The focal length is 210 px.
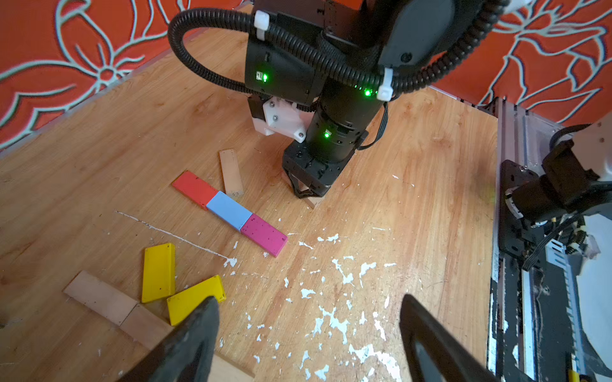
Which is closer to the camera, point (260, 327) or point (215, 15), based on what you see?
point (215, 15)

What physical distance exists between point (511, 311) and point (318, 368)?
11.34 inches

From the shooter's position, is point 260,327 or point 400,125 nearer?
point 260,327

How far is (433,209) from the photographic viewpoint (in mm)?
368

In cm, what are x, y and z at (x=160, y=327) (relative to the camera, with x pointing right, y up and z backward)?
(-16.3, -14.6, -23.3)

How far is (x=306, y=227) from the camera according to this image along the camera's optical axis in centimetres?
32.2

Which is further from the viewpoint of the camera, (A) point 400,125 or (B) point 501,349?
(A) point 400,125

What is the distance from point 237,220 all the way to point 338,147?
16.9 cm

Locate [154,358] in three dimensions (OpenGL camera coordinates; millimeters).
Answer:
(-45, -48, -63)

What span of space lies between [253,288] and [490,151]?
1.742ft

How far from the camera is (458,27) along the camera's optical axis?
0.442ft

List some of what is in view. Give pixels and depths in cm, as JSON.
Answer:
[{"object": "magenta block", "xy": [263, 235], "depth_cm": 29.2}]

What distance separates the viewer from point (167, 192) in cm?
31.6

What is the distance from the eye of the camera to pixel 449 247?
1.116 ft

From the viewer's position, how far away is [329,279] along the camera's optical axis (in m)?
0.291

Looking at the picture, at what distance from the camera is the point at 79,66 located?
1.197 ft

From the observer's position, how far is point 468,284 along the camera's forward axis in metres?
0.316

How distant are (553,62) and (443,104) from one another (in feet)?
0.759
